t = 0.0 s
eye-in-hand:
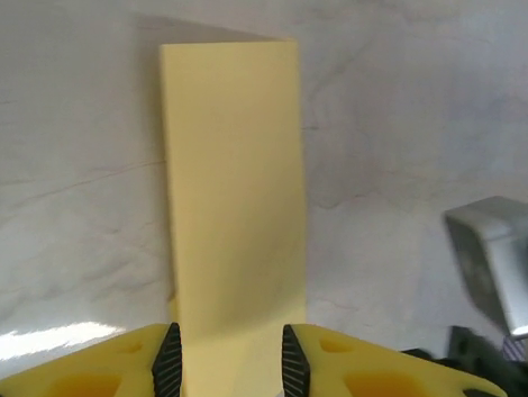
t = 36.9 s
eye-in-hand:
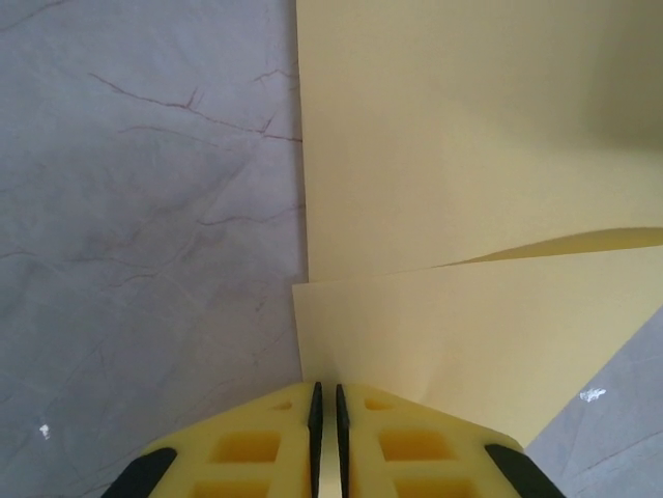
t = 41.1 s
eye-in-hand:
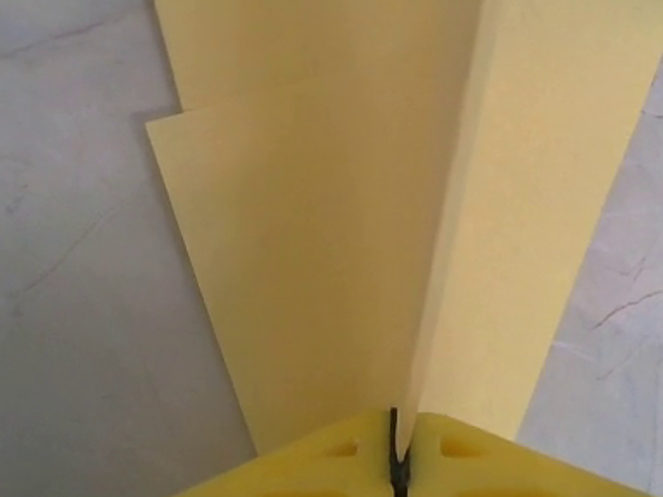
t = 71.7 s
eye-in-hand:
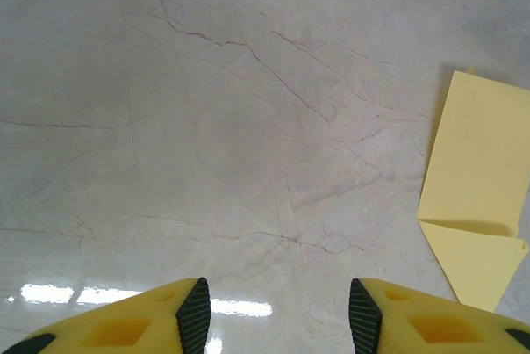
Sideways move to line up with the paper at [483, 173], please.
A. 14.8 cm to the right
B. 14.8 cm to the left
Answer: A. 14.8 cm to the right
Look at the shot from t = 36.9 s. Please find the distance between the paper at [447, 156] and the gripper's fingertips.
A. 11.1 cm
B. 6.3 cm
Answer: B. 6.3 cm
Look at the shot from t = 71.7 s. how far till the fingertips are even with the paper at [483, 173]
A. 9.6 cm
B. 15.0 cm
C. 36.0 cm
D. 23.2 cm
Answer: B. 15.0 cm
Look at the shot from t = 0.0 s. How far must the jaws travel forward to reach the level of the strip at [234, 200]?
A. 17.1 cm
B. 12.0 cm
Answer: B. 12.0 cm
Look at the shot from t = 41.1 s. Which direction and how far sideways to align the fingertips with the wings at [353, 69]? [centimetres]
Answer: 0.7 cm to the left
